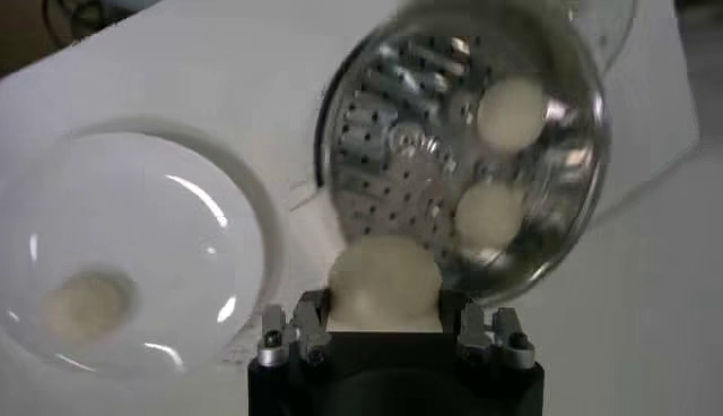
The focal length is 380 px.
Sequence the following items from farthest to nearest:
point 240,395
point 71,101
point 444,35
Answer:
point 240,395
point 71,101
point 444,35

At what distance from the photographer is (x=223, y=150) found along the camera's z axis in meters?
0.487

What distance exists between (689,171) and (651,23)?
0.279 meters

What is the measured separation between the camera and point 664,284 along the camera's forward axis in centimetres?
64.6

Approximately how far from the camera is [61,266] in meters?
0.455

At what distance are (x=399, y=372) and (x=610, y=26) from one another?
718 mm

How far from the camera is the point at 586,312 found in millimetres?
684

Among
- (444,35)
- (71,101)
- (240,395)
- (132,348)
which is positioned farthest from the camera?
(240,395)

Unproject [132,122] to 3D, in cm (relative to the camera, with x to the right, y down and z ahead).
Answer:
(-28.3, -10.9, 45.2)

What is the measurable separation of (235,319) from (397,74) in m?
0.382

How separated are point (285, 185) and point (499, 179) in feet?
0.918

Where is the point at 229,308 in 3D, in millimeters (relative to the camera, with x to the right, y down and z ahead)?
(-187, 131, 513)

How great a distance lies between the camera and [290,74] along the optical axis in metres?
0.494

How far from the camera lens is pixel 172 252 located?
0.487 metres

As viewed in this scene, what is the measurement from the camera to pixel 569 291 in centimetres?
66.8

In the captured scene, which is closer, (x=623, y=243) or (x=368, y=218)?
(x=368, y=218)

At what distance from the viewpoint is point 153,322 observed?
0.497 m

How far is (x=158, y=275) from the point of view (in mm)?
488

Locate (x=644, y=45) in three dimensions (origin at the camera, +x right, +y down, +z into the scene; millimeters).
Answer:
(484, -289, 644)

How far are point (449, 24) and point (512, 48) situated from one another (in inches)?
3.22

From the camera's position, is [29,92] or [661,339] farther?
[661,339]

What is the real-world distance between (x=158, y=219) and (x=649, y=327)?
2.753 ft

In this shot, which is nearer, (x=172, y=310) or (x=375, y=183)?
(x=375, y=183)
